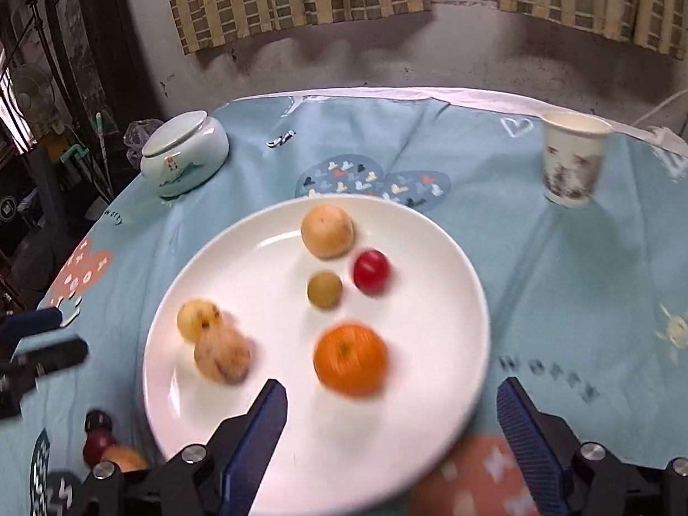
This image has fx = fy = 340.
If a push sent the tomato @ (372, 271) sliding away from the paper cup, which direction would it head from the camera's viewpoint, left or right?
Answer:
Left
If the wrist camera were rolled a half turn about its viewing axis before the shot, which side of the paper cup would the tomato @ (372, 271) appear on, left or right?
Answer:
Right
